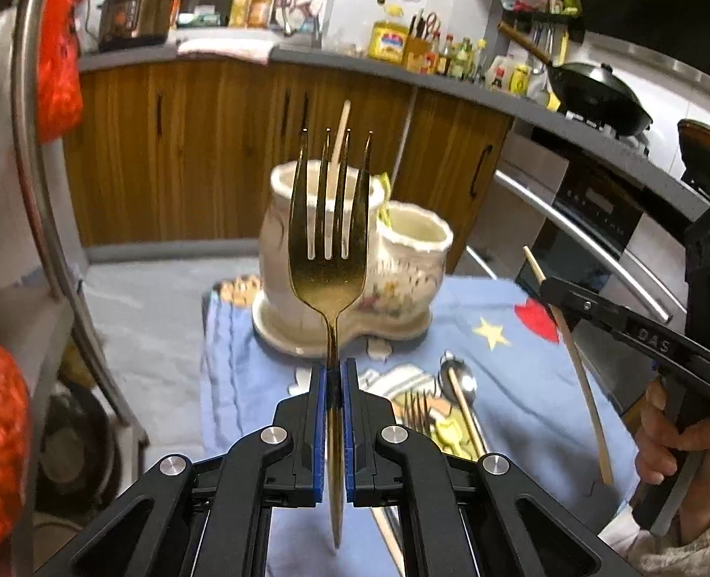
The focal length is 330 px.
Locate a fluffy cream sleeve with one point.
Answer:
(696, 550)

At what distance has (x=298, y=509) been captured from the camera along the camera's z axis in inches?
7.20

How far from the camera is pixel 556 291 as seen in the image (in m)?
0.197

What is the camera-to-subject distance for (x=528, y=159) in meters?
0.621

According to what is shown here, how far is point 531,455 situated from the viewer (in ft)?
0.817

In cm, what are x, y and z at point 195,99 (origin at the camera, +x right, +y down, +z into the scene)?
(-47.3, -57.8, 78.5)

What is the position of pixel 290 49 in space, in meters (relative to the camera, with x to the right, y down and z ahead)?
(-0.179, -0.710, 0.769)

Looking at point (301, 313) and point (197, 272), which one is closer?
point (301, 313)

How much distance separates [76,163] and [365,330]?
1.114 metres

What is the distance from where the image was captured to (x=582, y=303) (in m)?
0.177

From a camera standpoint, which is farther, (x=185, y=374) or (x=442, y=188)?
(x=442, y=188)

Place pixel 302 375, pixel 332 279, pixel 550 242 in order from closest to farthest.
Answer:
pixel 332 279, pixel 302 375, pixel 550 242

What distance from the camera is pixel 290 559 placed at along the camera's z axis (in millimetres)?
152

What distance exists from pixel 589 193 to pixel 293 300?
58.8cm

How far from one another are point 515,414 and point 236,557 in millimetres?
320

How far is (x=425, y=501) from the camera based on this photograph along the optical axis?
54 mm

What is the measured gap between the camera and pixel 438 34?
1082 millimetres

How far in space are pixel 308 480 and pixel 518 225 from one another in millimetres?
745
